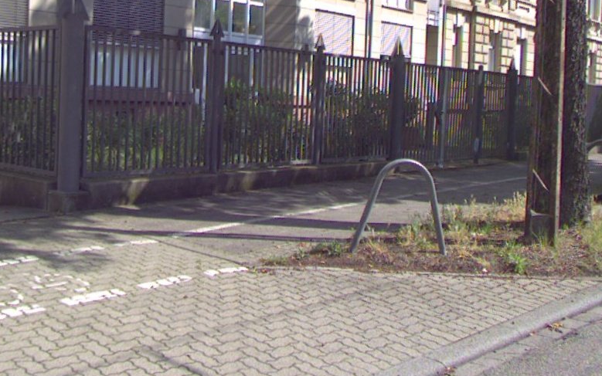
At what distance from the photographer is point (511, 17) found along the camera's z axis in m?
33.1

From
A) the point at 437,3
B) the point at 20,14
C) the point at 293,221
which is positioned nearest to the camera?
the point at 293,221

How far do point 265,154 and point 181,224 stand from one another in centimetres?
420

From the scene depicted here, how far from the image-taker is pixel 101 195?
28.3ft

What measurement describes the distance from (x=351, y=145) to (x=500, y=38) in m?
20.8

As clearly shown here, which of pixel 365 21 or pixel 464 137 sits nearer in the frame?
pixel 464 137

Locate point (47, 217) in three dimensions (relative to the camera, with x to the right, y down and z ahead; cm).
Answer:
(-265, 32, 782)

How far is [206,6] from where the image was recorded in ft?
71.3

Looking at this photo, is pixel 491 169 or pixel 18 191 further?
pixel 491 169

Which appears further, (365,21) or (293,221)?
(365,21)

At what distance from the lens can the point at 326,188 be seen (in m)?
11.5

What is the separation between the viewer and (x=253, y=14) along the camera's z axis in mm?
22220

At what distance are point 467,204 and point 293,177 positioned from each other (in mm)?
2603

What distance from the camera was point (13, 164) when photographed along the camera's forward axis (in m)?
9.40

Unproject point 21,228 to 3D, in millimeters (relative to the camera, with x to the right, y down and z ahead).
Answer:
(-2712, 396, 7219)

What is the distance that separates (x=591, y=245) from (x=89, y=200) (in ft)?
16.9

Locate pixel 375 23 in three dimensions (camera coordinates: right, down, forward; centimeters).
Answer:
(228, -498, 2458)

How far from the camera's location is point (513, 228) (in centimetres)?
860

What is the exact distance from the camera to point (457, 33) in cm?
3011

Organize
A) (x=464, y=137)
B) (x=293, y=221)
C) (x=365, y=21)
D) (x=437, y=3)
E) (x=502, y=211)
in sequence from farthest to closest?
(x=437, y=3) > (x=365, y=21) > (x=464, y=137) > (x=502, y=211) > (x=293, y=221)

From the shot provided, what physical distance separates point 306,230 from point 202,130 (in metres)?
3.04

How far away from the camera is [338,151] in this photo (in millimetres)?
13444

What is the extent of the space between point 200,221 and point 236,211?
711 millimetres
